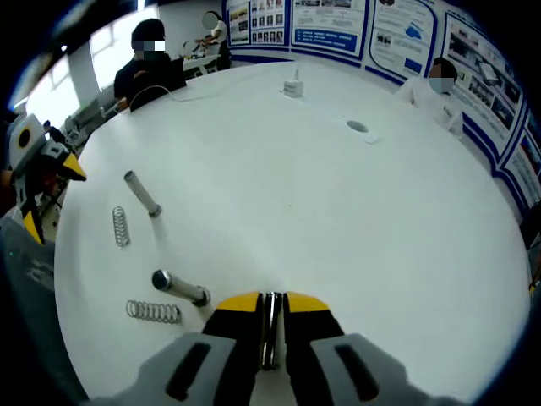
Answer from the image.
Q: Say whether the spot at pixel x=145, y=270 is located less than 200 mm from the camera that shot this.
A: yes
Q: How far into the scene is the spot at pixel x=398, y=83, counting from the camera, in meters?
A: 1.134
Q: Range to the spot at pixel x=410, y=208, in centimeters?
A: 17.0
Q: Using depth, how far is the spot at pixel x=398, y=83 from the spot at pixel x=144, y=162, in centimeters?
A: 213.8
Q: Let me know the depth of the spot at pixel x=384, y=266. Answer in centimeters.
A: 13.3
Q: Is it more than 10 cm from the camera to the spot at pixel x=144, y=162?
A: yes
